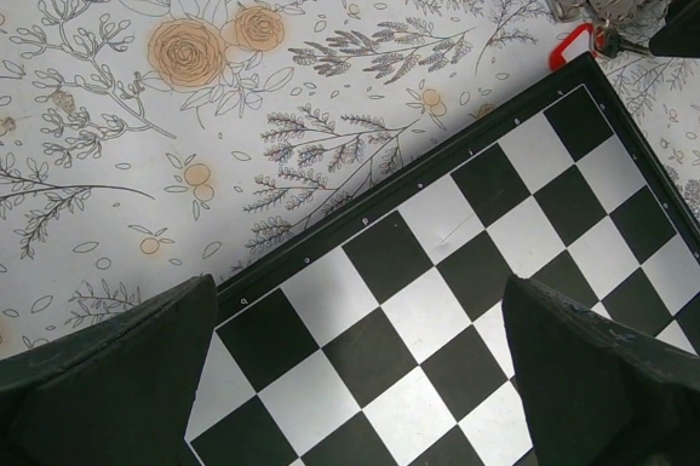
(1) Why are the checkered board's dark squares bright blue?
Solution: They aren't blue; they're black.
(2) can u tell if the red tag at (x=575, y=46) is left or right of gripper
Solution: Right
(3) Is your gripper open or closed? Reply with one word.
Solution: Open
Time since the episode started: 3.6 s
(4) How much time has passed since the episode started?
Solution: 3.6 seconds have passed since the episode started.
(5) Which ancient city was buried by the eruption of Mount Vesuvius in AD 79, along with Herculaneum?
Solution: Pompeii
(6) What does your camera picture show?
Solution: My open gripper jaws are over a black and white checkered board lying on a pale surface printed with flowers and leaves, with a red item and some metal objects near the top right.
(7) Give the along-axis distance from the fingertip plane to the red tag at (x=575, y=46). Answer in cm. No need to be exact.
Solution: 22 cm
